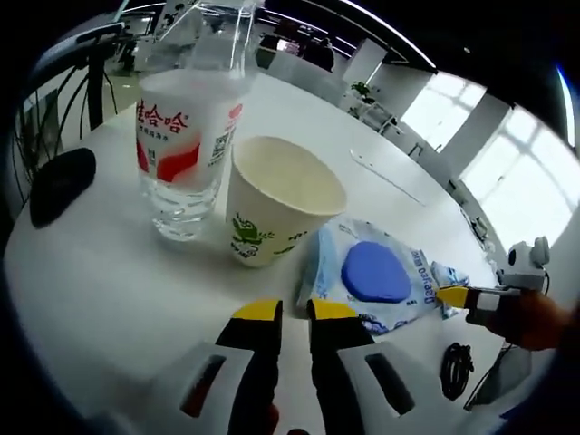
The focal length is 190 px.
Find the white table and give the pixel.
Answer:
(100, 281)

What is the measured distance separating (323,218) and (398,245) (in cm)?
19.7

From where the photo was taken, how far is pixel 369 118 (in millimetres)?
2887

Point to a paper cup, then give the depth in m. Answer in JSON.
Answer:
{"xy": [281, 207], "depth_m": 0.088}

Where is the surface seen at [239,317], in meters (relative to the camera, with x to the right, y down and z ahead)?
(-0.028, 0.051, 0.084)

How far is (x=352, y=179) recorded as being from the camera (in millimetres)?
335

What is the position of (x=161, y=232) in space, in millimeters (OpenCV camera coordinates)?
(-105, 13, 124)

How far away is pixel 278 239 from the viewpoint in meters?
0.111

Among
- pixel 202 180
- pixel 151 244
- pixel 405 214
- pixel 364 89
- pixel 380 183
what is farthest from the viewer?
pixel 364 89

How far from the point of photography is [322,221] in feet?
0.340

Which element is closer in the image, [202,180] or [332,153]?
[202,180]

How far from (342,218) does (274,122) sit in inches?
9.81

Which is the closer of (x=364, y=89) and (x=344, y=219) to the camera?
(x=344, y=219)

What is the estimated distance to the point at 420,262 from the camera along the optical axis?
0.237 meters

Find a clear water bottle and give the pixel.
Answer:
[186, 137]

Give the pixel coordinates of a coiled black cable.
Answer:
(453,362)

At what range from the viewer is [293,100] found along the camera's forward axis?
543mm

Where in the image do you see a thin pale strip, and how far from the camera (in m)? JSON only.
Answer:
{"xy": [390, 172], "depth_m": 0.495}

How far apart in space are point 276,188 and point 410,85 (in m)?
5.655

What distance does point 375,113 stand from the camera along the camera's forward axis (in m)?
2.818

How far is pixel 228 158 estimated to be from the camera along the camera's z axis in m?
0.217

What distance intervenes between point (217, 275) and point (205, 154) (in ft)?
0.294

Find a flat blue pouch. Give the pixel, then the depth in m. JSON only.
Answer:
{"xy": [377, 276], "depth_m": 0.185}
